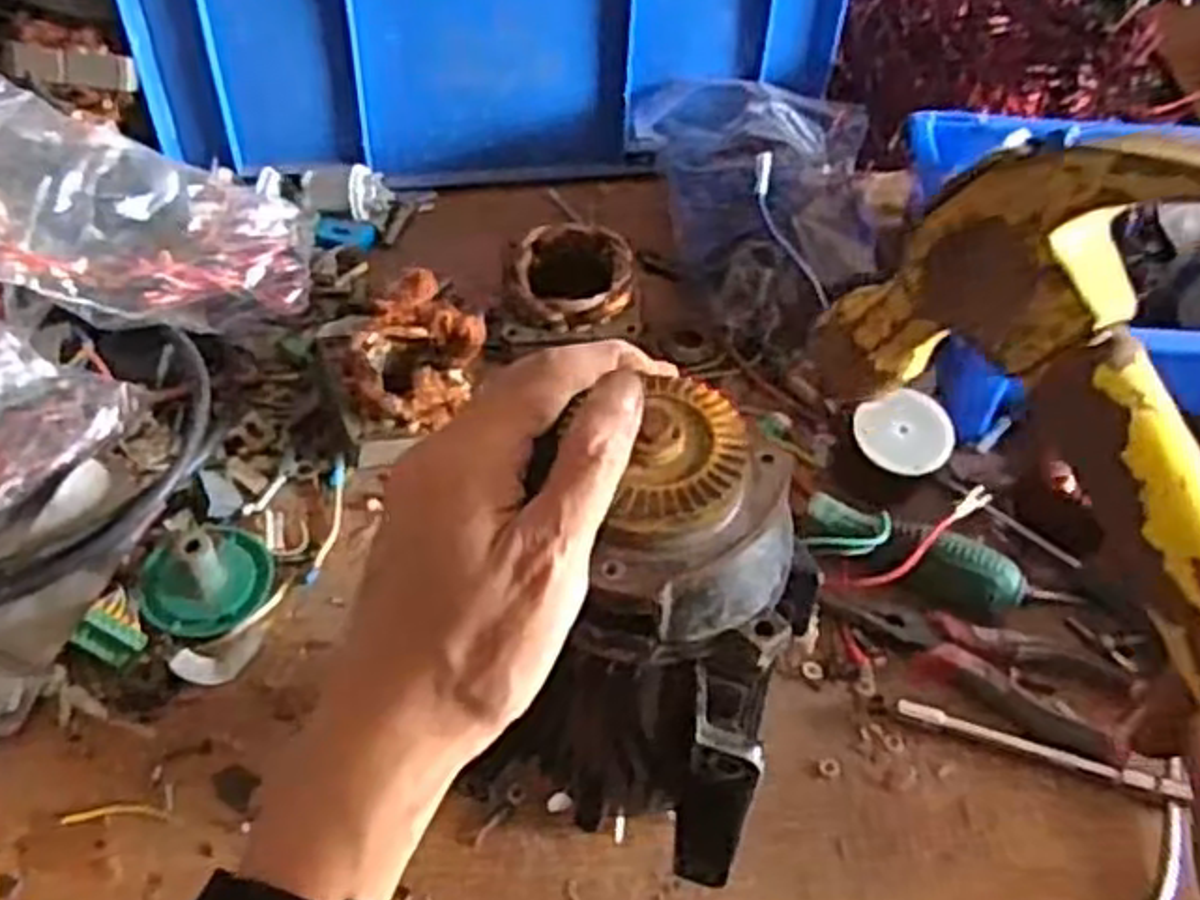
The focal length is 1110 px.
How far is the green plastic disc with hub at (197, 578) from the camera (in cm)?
57.2
